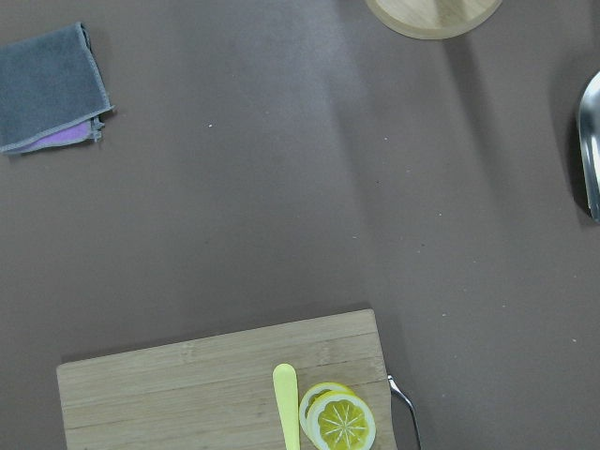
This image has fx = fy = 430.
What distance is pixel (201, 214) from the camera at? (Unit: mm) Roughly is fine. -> 452 mm.
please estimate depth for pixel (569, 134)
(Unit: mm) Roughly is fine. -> 409 mm.
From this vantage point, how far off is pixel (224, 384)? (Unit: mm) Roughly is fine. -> 419 mm.
